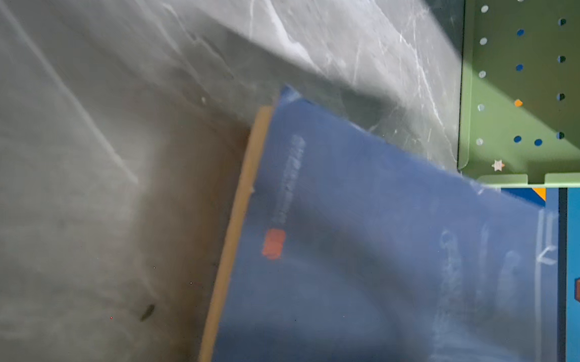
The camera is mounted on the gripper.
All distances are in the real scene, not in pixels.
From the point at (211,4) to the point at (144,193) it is 0.06 m.
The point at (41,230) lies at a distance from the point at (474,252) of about 0.14 m.
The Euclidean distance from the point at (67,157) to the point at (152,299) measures 0.04 m.
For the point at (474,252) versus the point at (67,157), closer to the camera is the point at (67,157).
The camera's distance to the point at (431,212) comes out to 0.12 m.
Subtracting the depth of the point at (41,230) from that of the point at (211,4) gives 0.03 m.
